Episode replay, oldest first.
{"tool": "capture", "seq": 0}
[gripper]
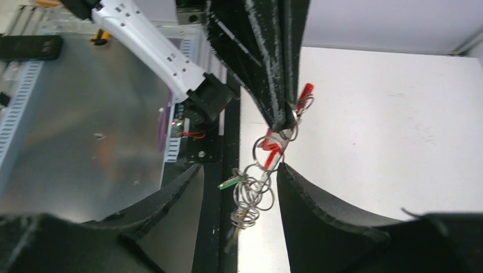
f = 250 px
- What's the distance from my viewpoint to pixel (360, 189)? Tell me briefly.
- Roughly 542 mm.
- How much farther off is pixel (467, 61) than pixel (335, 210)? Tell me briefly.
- Pixel (467, 61) is farther by 633 mm.
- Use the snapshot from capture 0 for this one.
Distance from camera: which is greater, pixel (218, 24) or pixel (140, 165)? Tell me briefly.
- Pixel (140, 165) sits farther back.
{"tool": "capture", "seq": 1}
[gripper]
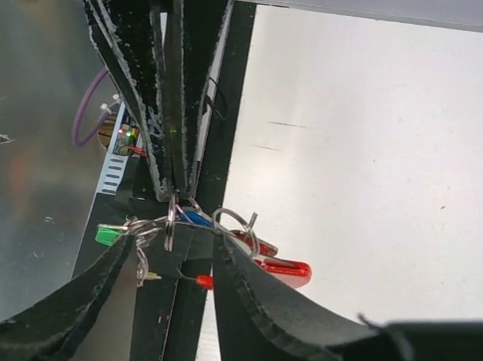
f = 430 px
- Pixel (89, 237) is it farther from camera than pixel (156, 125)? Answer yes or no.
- Yes
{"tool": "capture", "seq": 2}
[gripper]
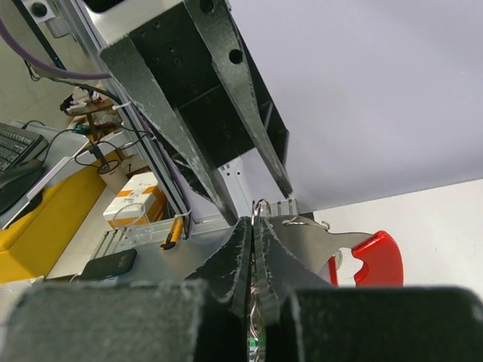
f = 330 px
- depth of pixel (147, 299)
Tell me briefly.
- I'd estimate 33 mm.
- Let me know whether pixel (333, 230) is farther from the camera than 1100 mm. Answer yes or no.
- No
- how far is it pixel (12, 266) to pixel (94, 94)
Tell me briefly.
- approx 1342 mm
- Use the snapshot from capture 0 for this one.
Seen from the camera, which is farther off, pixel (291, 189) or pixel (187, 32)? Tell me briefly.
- Pixel (187, 32) is farther.
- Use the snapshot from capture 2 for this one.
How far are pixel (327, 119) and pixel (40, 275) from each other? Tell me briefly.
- That's roughly 2262 mm.
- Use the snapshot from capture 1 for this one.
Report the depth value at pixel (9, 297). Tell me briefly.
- 484 mm, roughly.
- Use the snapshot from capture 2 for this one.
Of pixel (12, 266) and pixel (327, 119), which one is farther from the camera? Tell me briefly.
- It's pixel (12, 266).
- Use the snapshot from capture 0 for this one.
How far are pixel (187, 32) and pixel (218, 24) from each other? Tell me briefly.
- That's roughly 593 mm.
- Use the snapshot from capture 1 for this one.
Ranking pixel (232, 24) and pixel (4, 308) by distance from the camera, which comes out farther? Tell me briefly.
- Pixel (232, 24) sits farther back.
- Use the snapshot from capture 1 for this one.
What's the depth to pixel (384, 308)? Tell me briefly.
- 524 mm.
